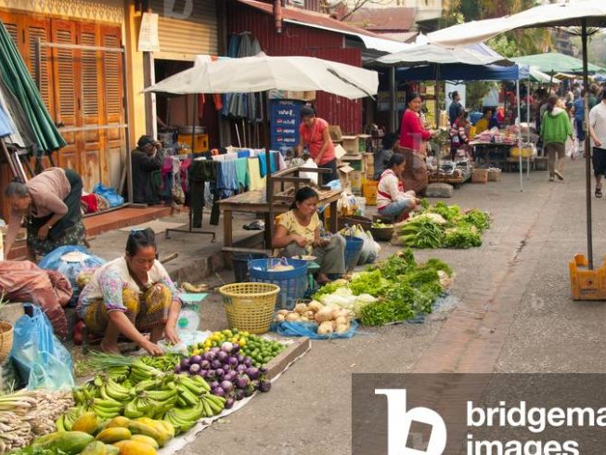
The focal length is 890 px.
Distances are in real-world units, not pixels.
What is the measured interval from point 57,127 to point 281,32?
6203 mm

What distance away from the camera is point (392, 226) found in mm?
12475

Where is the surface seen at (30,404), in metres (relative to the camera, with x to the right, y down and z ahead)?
(-1.72, 1.12, 5.73)

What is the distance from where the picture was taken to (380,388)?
6.47 metres

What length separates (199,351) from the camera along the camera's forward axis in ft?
22.5

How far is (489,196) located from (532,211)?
2.19 metres

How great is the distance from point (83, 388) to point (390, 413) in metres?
2.08

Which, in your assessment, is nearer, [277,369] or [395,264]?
[277,369]

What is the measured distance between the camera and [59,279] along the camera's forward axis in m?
7.73

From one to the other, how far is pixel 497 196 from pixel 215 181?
624 cm

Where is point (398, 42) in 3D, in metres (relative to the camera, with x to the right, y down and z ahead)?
(2.25, -4.35, 20.71)

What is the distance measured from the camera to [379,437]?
5.55m

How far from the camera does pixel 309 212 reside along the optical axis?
30.5 feet

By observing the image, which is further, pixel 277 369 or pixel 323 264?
pixel 323 264

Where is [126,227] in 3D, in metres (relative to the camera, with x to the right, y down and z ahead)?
(-2.45, -0.01, 12.52)

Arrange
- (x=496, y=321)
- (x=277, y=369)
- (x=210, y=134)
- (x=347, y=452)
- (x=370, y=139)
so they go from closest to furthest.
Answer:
(x=347, y=452)
(x=277, y=369)
(x=496, y=321)
(x=210, y=134)
(x=370, y=139)

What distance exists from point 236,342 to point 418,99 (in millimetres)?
10479

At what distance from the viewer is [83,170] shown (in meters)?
12.8

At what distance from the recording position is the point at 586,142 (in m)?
9.02

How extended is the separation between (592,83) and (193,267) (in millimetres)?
34228

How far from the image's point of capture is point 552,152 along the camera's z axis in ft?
64.1

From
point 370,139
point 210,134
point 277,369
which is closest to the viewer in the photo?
point 277,369
